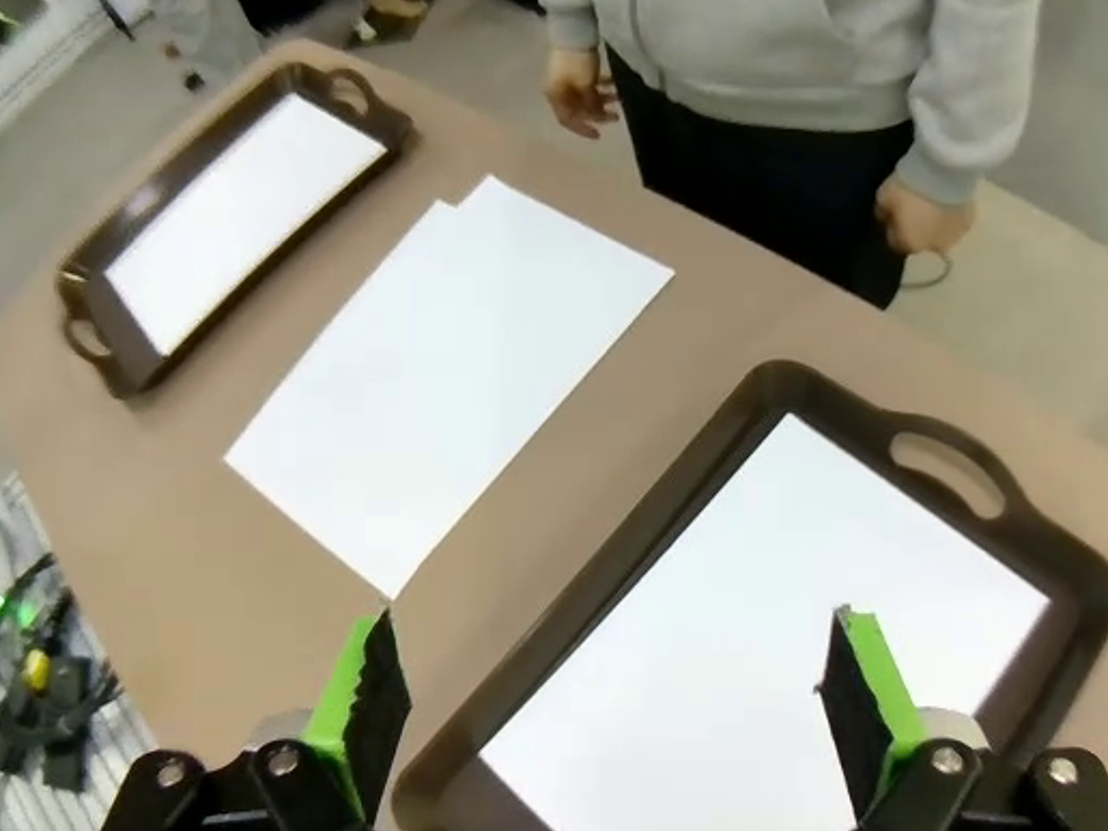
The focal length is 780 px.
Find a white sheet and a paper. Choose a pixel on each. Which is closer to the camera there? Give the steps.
White sheet: at (289, 164), depth ≈ 74.0 cm
Paper: at (500, 302), depth ≈ 60.7 cm
Depths: 60.7 < 74.0
Closer: paper
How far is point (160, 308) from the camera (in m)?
0.682
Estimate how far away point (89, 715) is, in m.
0.618
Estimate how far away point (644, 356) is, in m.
0.559
